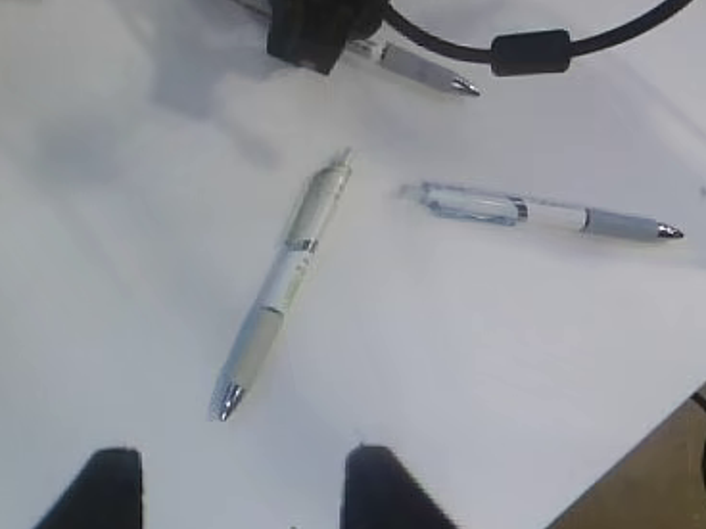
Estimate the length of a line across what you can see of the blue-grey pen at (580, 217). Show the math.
Physical size ≈ 13.9 cm
Edge pixels: (412, 196), (680, 231)
Apparent size = √((680 - 412)² + (231 - 196)²) = 270 px
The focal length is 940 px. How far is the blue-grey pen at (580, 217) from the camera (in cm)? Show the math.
Depth = focal length · physical size / apparent size = 940 · 13.9 / 270 = 48.4 cm
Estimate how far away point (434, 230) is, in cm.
46.5
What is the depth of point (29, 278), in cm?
42.0
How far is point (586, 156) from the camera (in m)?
0.49
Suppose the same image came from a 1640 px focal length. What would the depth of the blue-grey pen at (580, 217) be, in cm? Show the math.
Depth = focal length · physical size / apparent size = 1640 · 13.9 / 270 = 84.4 cm
